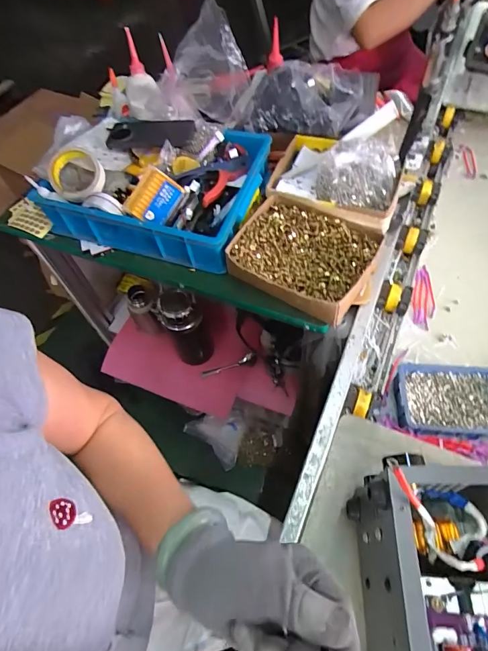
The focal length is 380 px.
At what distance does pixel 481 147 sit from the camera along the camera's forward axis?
891mm

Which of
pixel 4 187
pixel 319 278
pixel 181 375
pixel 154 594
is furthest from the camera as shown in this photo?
pixel 4 187

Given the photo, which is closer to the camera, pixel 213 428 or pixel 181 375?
pixel 181 375

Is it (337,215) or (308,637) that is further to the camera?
(337,215)

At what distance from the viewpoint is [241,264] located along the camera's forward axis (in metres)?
0.59

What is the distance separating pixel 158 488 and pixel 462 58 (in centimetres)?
119.2

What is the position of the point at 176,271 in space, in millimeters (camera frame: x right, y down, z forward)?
(-118, -95, 664)

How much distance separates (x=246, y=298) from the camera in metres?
0.62

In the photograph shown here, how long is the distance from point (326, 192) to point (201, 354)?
0.52 meters

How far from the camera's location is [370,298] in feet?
1.96

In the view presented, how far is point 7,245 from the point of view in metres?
2.02

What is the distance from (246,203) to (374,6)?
2.279 feet

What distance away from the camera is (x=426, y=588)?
0.31 m

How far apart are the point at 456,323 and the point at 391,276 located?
138mm

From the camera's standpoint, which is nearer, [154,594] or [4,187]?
[154,594]

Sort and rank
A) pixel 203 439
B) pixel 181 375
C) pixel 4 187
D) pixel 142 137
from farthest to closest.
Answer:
pixel 4 187
pixel 203 439
pixel 181 375
pixel 142 137

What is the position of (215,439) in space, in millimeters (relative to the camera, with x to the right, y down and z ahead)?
(-91, 370, 1218)

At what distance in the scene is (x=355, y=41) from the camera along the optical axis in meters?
1.06

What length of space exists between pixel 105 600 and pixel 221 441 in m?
0.99

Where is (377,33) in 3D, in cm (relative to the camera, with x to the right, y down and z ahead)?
(34.3, -74.7, 97.1)

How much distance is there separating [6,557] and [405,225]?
2.452ft

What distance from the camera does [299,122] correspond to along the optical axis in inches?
28.69

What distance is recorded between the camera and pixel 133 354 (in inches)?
42.72
